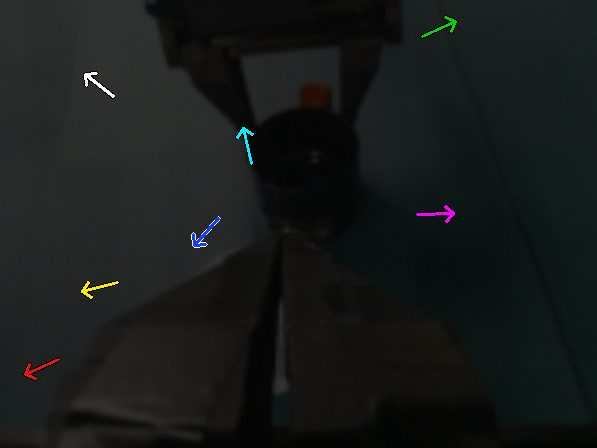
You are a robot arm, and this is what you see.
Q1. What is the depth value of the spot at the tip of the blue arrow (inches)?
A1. about 16.3 inches

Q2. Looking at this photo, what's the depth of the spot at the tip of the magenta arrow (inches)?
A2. about 16.2 inches

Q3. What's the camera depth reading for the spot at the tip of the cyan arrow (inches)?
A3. about 14.7 inches

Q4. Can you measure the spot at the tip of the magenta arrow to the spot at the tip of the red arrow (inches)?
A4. about 12.0 inches

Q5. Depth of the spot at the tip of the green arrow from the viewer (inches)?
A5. about 20.8 inches

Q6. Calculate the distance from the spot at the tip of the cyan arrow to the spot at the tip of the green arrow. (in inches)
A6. about 10.5 inches

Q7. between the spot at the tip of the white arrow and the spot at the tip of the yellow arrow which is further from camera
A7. the spot at the tip of the white arrow

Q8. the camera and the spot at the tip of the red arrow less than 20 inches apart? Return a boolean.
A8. true

